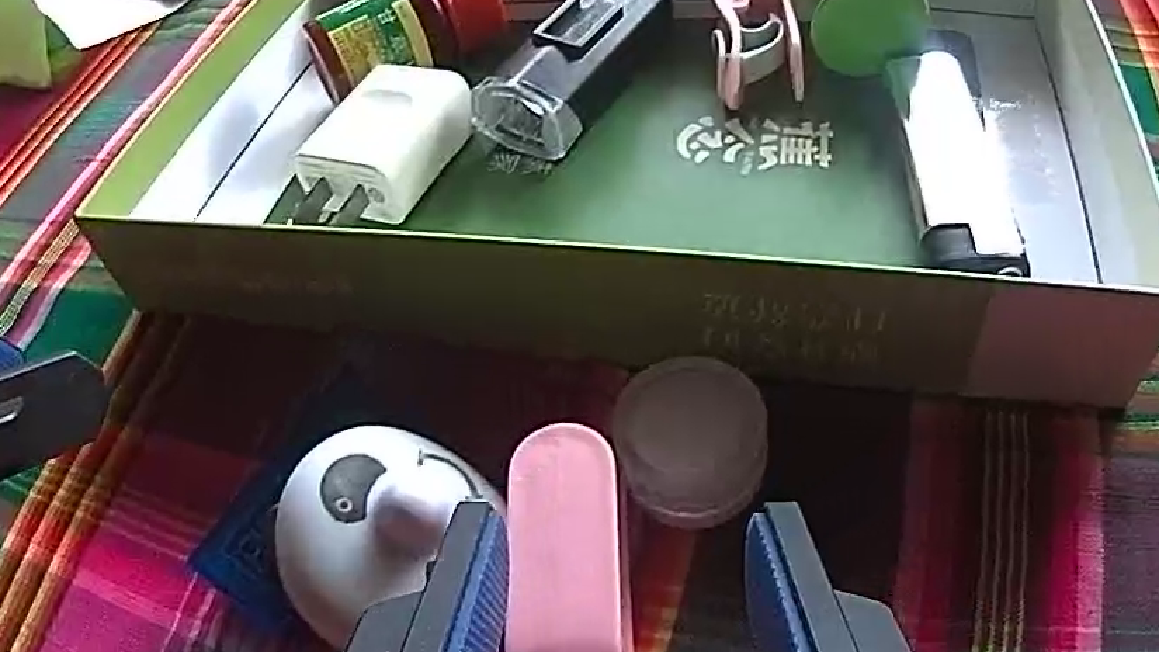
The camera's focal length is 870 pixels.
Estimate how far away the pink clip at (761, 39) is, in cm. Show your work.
Real span ≈ 2.3 cm
Endpoints: (714, 43), (801, 36)
Span in pixels = √((801 − 714)² + (43 − 36)²) = 87 px
Distance from the camera = focal length × real span ÷ span in pixels = 870 × 2.3 ÷ 87 = 23.0 cm
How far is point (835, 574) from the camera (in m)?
0.143
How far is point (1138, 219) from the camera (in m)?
0.150
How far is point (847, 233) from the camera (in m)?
0.191
